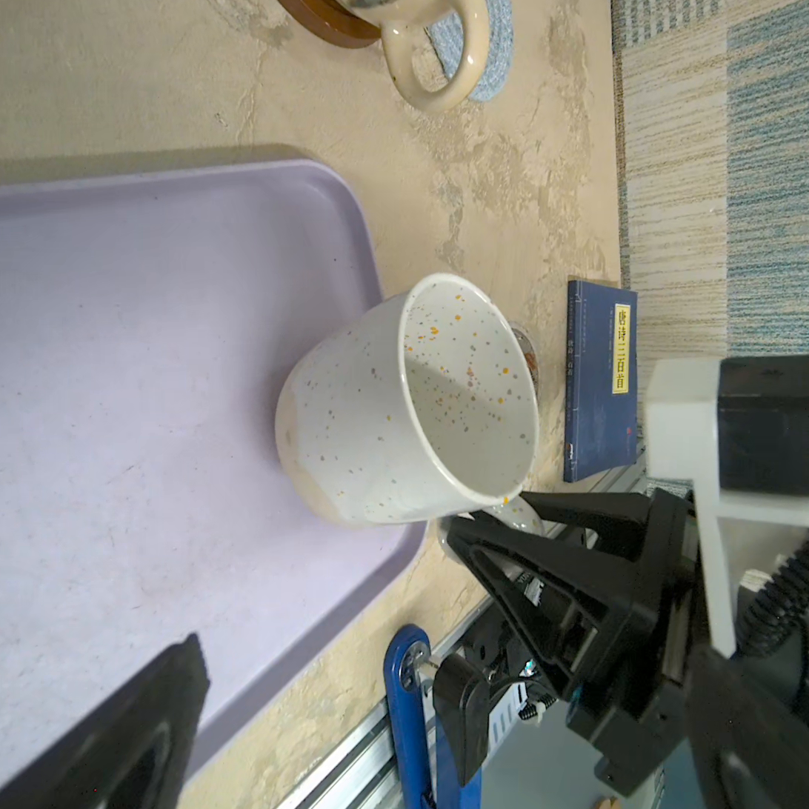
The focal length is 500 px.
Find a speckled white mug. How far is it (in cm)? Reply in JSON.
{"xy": [408, 414], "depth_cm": 17.3}
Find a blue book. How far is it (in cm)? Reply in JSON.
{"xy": [601, 364], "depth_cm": 51.8}
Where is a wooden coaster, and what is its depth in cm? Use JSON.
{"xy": [315, 10], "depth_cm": 24.1}
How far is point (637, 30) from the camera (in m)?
0.57
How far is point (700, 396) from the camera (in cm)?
14.3
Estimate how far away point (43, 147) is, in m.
0.17
